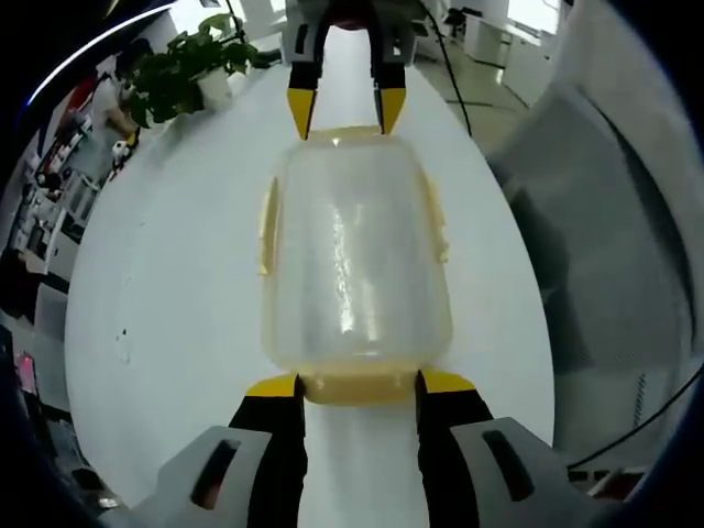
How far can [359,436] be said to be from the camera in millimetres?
171

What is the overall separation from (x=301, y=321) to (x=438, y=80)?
2.687 m

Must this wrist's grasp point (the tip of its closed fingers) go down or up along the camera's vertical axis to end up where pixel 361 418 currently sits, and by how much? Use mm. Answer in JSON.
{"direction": "down", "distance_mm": 88}

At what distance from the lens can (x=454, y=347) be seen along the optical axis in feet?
0.639

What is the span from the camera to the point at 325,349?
17.9cm

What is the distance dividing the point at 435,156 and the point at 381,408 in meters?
0.306

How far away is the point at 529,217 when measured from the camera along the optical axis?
24.8 centimetres

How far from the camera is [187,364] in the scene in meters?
0.205

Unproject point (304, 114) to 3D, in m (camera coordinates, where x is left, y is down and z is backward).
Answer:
(0.042, -0.118, -0.154)

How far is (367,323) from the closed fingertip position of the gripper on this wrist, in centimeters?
6.3

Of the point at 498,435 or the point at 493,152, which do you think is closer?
the point at 498,435

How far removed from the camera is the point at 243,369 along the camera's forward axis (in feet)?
0.663

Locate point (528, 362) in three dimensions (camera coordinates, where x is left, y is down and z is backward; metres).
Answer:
(-0.177, 0.101, -0.178)

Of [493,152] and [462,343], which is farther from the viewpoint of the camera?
[493,152]

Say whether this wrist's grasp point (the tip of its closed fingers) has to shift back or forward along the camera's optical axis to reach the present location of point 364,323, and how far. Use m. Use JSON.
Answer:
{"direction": "forward", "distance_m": 0.062}

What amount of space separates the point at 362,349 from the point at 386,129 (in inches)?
7.18

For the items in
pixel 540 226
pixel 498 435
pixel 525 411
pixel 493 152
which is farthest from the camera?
pixel 493 152

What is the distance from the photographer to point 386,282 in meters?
0.198

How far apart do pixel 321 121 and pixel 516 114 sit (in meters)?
2.392

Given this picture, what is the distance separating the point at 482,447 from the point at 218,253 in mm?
305

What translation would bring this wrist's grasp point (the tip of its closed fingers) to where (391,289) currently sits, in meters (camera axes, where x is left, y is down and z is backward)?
(-0.031, -0.029, -0.072)

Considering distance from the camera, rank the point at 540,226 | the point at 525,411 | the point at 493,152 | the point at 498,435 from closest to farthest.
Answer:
the point at 498,435
the point at 525,411
the point at 540,226
the point at 493,152

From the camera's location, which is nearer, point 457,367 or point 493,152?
point 457,367

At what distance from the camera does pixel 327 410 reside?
0.600ft

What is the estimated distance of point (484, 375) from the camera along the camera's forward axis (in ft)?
0.594

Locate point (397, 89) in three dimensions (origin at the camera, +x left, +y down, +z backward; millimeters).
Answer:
(-31, -137, -143)

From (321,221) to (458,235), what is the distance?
0.475ft
